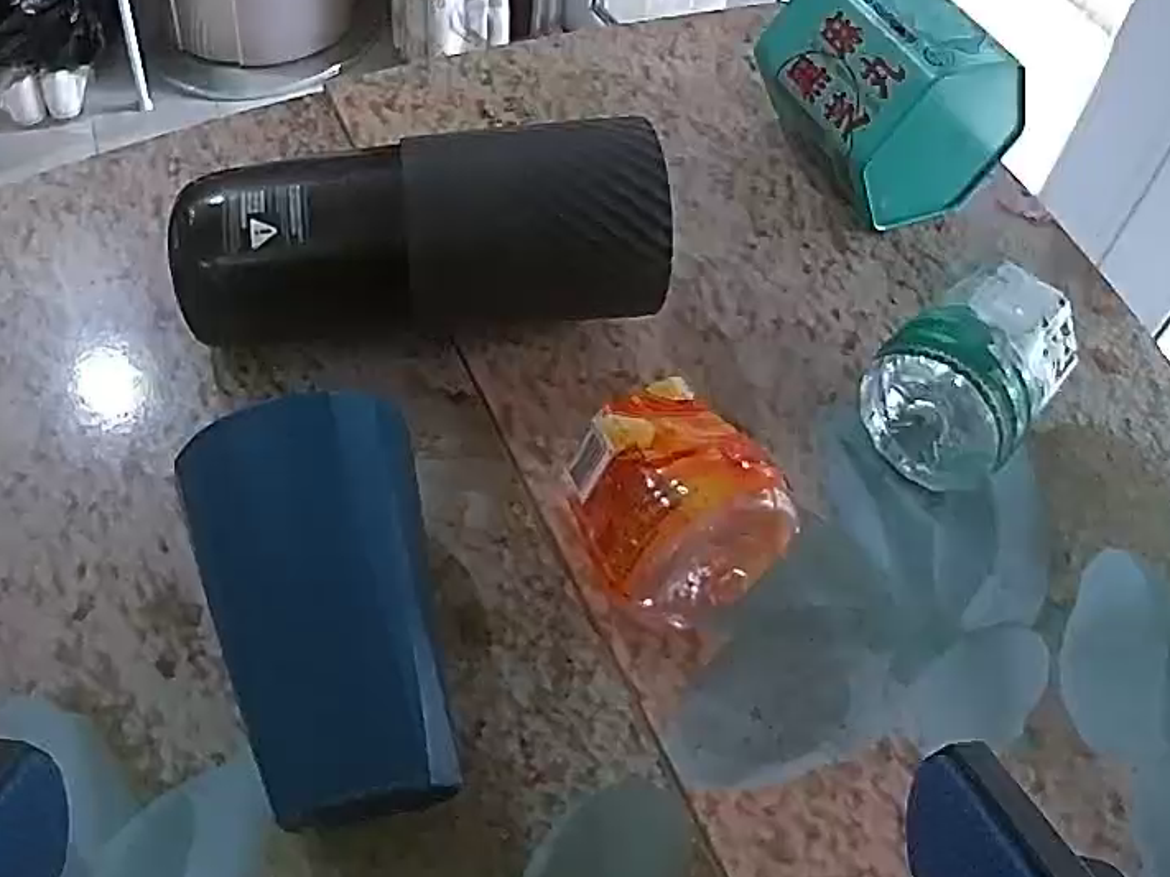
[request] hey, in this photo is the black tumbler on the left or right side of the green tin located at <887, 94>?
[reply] left
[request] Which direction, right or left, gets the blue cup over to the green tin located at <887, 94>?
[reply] right
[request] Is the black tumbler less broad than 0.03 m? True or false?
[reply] false
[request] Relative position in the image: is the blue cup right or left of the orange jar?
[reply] left
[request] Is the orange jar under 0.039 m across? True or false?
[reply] false
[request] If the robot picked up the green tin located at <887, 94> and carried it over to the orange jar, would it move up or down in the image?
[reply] down
